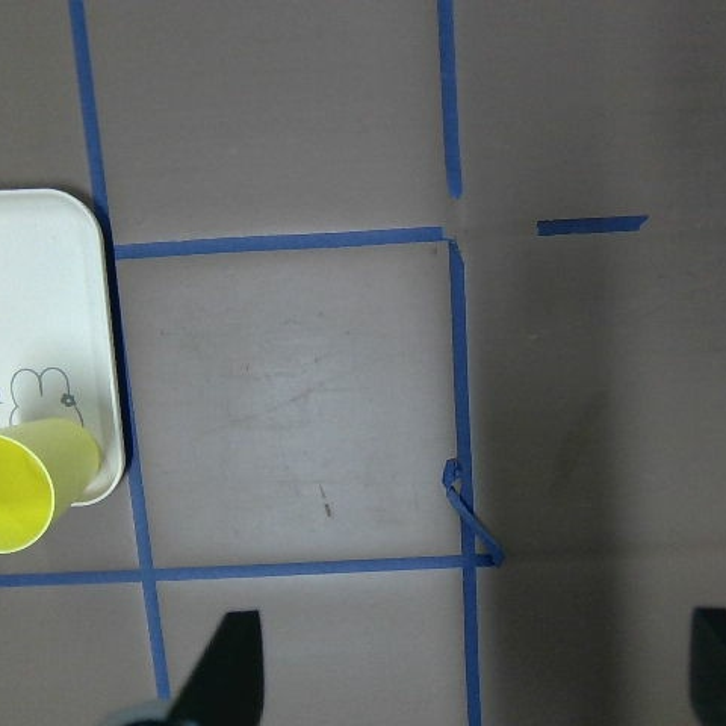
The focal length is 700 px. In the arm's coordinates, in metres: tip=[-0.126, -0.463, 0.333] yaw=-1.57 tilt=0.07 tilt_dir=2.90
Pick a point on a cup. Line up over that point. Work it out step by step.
Cup: pixel (9, 480)
Going straight down, the gripper lands at: (451, 364)
Gap right in the image ~ -0.305 m
Gap up in the image ~ -0.074 m
Image right, in the arm's axes = (cos(yaw), sin(yaw)) = (cos(-1.57), sin(-1.57)) = (0.001, -1.000)
Image up, in the arm's axes = (-sin(yaw), cos(yaw)) = (1.000, 0.001)
Move = gap right * image right + gap up * image up = -0.305 * (0.001, -1.000) + (-0.074) * (1.000, 0.001) = (-0.074, 0.305) m
Goal = tip + move = (-0.126, -0.463) + (-0.074, 0.305) = (-0.200, -0.158) m
Length of the move = sqrt((-0.074)**2 + 0.305**2) = 0.314 m
Already lined up (within 0.02 m)? 0.314 >= 0.02, so no
